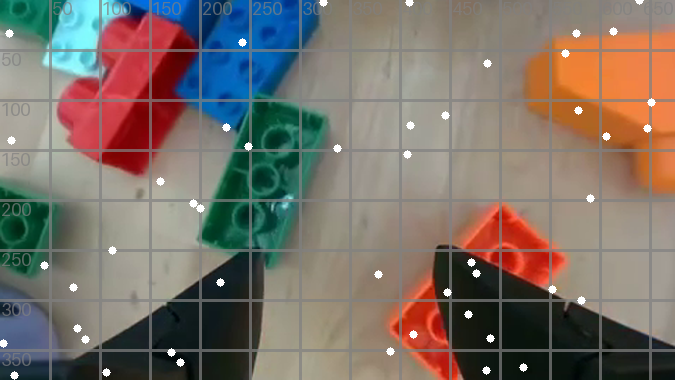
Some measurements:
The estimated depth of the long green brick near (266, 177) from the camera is 17.8 centimetres.
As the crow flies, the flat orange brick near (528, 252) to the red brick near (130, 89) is 16.1 centimetres.
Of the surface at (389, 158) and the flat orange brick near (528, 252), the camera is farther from the surface at (389, 158).
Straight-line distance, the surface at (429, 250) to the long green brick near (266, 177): 7.4 centimetres.
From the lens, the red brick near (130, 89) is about 17.1 centimetres away.
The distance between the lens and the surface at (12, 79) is 20.5 centimetres.
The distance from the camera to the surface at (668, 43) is 16.7 centimetres.
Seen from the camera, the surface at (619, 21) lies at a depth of 20.0 centimetres.
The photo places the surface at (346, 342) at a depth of 19.0 centimetres.
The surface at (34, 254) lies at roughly 17.8 centimetres from the camera.
